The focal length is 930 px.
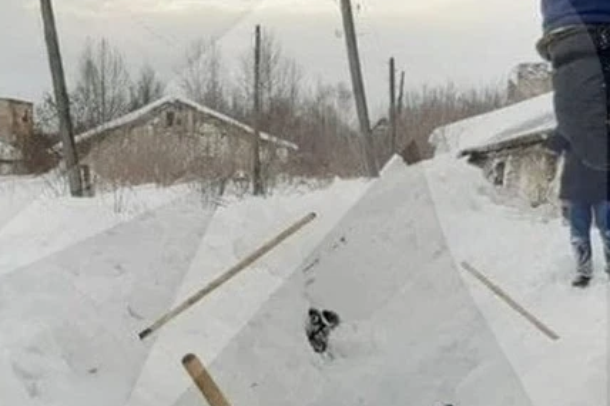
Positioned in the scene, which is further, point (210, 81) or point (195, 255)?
point (210, 81)

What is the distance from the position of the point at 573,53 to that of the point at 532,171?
13.7 meters

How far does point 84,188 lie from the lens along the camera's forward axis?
46.2 feet

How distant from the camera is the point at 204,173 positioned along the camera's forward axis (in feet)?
58.7

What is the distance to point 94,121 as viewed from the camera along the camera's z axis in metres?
29.4

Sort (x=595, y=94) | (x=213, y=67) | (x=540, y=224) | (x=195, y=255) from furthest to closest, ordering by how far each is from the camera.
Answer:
(x=213, y=67) > (x=540, y=224) > (x=195, y=255) > (x=595, y=94)

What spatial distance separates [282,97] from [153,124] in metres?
4.52

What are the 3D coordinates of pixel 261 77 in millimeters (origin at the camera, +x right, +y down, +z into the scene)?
(-1053, -2994, 22284)

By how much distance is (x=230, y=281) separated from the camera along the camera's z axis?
770 centimetres

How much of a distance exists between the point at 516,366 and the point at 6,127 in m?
34.7

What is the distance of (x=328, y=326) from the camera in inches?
310

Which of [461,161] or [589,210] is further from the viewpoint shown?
[461,161]

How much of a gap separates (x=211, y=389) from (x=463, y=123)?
17.9m

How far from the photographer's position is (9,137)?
3333 centimetres

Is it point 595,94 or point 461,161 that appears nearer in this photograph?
point 595,94

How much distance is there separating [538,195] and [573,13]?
43.0 feet

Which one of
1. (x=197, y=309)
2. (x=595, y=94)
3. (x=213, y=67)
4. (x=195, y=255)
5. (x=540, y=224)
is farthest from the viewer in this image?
(x=213, y=67)

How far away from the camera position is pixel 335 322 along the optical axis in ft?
26.5

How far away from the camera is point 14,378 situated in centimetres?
422

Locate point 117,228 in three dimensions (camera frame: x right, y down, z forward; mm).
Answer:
(-1695, 233, 8318)

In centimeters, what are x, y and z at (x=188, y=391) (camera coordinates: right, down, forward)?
(-66, 107, 523)

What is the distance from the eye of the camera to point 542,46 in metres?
1.85

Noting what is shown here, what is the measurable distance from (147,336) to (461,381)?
2009 millimetres
